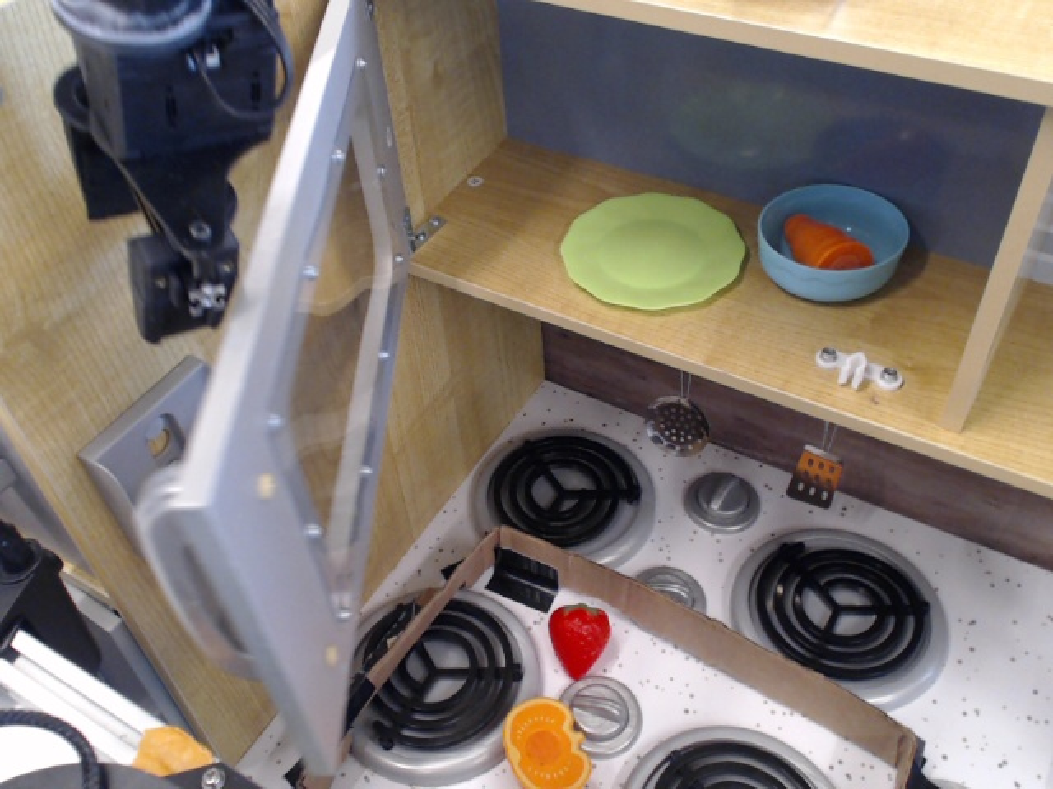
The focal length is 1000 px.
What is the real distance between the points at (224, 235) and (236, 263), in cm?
1.1
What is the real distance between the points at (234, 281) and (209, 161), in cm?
3.8
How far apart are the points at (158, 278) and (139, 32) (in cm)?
7.1
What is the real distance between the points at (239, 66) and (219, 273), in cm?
6.1
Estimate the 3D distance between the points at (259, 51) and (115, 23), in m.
0.04
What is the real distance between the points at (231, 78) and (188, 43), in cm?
2.2
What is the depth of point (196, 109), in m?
0.28
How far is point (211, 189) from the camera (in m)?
0.28
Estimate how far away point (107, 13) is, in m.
0.24
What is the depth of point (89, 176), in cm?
33.1
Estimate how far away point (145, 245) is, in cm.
28.4
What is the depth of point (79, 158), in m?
0.32
